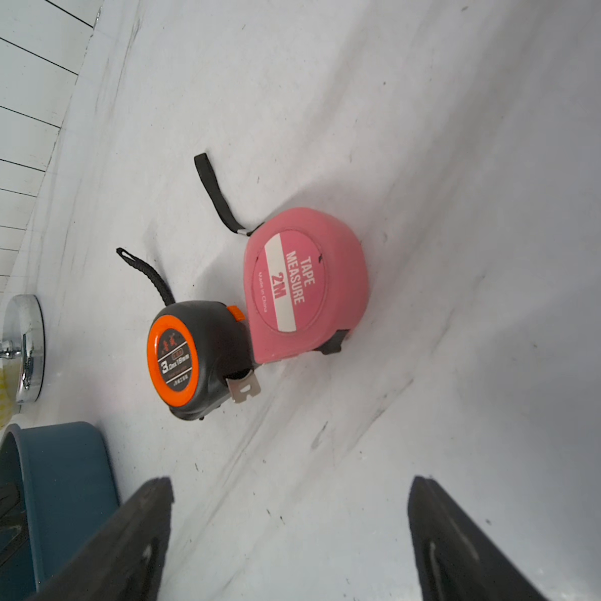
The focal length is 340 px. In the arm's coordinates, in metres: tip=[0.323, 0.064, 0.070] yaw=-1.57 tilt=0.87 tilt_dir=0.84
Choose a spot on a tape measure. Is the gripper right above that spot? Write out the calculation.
Tape measure: pixel (304, 266)
Where the gripper would land: (383, 447)
Error right in the image: about -0.022 m
Error up in the image: about 0.068 m
Image right, in the arm's axes = (cos(yaw), sin(yaw)) = (cos(-1.57), sin(-1.57)) = (0.001, -1.000)
Image up, in the arm's axes = (-sin(yaw), cos(yaw)) = (1.000, 0.001)
Move = error right * image right + error up * image up = -0.022 * (0.001, -1.000) + 0.068 * (1.000, 0.001) = (0.068, 0.022) m
Goal = tip + move = (0.323, 0.064) + (0.068, 0.022) = (0.391, 0.086) m
Distance to move = sqrt(0.068^2 + 0.022^2) = 0.071 m
Lined up (within 0.02 m)? 0.071 >= 0.02, so no
